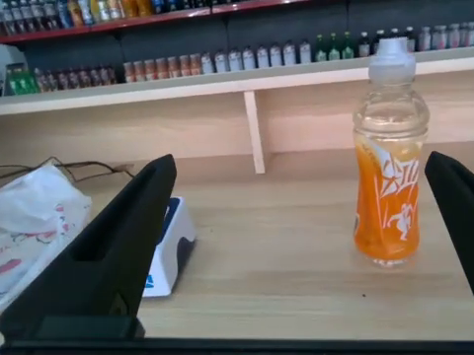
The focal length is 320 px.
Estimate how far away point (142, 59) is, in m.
2.16
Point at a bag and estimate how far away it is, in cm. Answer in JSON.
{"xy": [25, 221], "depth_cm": 50.6}
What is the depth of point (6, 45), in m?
2.02
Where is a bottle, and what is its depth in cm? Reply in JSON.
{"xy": [391, 117], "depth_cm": 27.3}
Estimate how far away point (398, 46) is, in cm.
27.7
